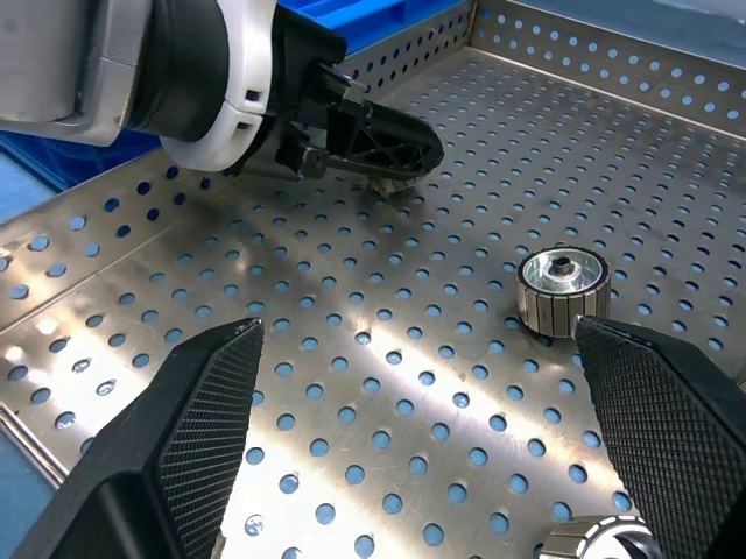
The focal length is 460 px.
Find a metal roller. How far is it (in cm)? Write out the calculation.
Pixel: (563, 280)
Edge pixels: (518, 292), (610, 292)
Size in pixels = 610 - 518 = 92 px
Real size ≈ 3.6 cm
Distance = focal length * real size / size in pixels = 460 * 3.6 / 92 = 18.0 cm
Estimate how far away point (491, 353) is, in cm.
19.7
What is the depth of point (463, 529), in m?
0.151
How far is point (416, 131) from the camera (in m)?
0.216
